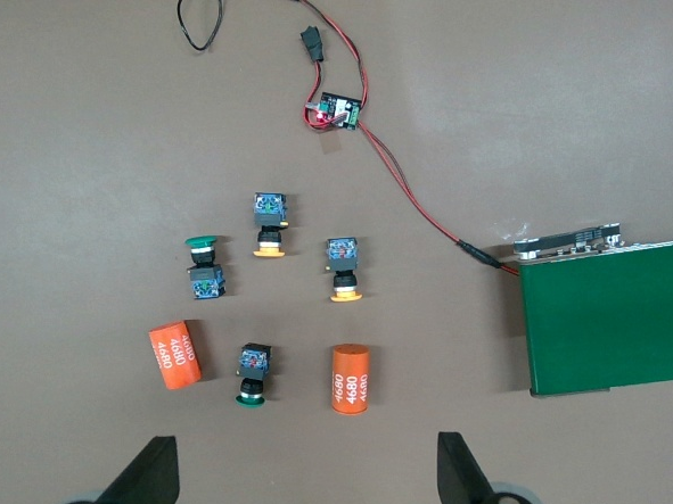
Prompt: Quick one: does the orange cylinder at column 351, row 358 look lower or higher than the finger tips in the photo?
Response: Higher

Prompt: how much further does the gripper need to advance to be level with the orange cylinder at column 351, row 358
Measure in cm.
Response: 36.8 cm

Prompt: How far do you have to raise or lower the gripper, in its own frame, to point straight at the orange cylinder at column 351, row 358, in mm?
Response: Down 68 mm

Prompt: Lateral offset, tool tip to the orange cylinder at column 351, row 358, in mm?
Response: Right 25 mm

